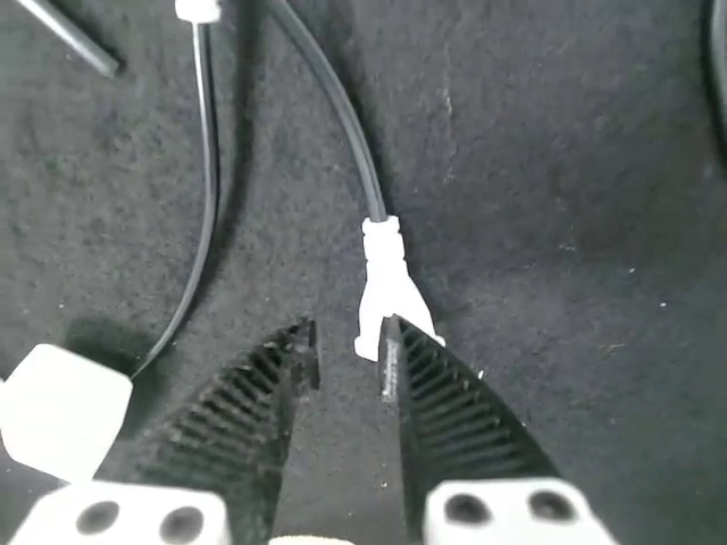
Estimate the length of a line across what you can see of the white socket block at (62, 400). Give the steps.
Actual size ≈ 3.8 cm
Endpoints: (35, 468), (81, 356)
Size in pixels = √((81 − 35)² + (468 − 356)²) = 121 px
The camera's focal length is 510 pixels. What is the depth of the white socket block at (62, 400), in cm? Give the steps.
Distance from the camera = focal length × actual size ÷ size in pixels = 510 × 3.8 ÷ 121 = 16.0 cm
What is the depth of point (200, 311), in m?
0.15
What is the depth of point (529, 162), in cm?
12.2
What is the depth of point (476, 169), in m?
0.12
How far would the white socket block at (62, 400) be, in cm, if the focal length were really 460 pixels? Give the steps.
Distance from the camera = focal length × actual size ÷ size in pixels = 460 × 3.8 ÷ 121 = 14.4 cm
